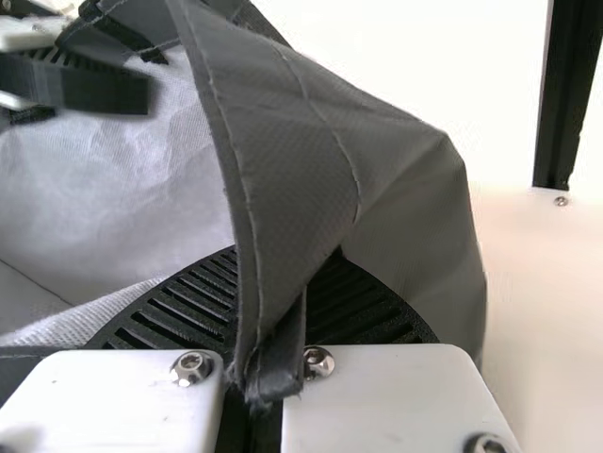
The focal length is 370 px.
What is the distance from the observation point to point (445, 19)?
1.249 ft

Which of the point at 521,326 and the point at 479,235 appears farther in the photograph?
the point at 479,235

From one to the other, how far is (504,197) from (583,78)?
0.564 feet

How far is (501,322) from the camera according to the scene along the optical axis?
0.39 m

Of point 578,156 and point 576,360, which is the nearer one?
point 576,360

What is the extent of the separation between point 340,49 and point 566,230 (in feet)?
1.16

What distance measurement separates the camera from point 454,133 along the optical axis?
19.11 inches

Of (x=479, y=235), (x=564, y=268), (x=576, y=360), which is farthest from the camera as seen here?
(x=479, y=235)

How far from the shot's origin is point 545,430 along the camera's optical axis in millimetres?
325

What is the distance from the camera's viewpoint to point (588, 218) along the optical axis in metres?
0.43

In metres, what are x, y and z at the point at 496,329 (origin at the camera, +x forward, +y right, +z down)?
(0.392, 0.207, 0.111)

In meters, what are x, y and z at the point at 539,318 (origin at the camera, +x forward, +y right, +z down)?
(0.383, 0.248, 0.097)

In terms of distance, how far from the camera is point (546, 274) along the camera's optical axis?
408 millimetres

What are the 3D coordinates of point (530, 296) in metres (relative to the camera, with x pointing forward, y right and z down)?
(0.400, 0.249, 0.077)

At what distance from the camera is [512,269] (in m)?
0.43

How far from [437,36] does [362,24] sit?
0.295 ft

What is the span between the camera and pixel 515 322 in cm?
38.9

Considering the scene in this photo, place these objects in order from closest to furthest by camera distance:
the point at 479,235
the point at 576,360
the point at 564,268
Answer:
the point at 576,360
the point at 564,268
the point at 479,235

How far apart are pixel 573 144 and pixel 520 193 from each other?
90 millimetres

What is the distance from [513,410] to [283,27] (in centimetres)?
51.6

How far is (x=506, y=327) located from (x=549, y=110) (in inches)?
9.28

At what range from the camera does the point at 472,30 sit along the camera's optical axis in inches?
14.74

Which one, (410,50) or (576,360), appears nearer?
(576,360)
